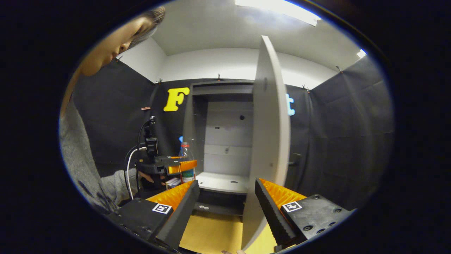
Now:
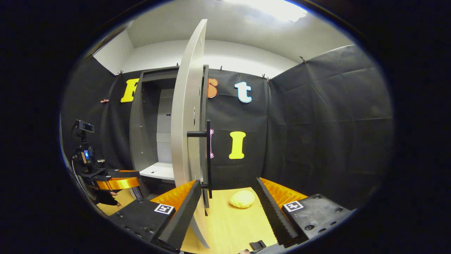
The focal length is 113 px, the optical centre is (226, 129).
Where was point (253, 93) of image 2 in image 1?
[295, 105]
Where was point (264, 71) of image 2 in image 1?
[304, 81]
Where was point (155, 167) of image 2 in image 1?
[202, 177]
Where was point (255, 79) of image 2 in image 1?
[296, 90]
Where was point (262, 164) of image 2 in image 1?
[300, 176]
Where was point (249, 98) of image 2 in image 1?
[292, 111]
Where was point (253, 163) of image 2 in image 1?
[293, 175]
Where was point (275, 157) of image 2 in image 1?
[313, 170]
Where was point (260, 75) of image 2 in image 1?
[301, 86]
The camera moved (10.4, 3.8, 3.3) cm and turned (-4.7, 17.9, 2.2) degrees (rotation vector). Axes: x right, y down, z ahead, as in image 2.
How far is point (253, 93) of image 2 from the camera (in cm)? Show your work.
Match in image 1: (295, 105)
Lens distortion: too large to triangulate
Depth ≈ 120.1 cm
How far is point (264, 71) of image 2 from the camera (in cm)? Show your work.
Match in image 1: (304, 81)
Lens distortion: too large to triangulate
Depth ≈ 138.4 cm
